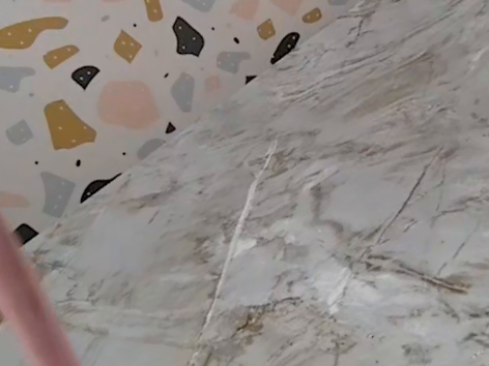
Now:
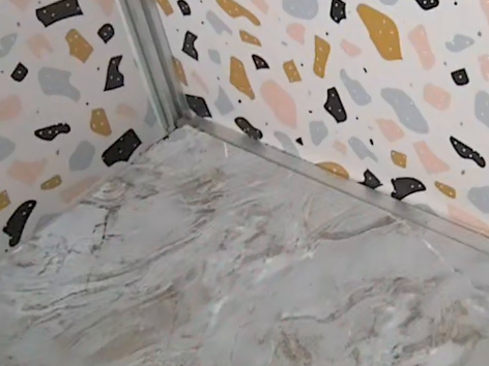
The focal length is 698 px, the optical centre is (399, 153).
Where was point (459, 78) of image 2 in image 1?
out of view
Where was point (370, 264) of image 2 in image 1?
out of view
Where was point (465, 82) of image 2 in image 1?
out of view
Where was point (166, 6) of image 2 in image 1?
out of view
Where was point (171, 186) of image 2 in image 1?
out of view
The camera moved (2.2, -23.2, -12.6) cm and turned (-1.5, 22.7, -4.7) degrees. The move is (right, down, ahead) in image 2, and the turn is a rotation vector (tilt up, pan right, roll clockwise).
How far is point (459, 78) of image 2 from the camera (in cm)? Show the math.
In image 1: out of view, so can't triangulate
Depth ≈ 65.8 cm
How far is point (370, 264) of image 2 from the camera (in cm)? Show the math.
In image 1: out of view, so can't triangulate
Depth ≈ 70.2 cm
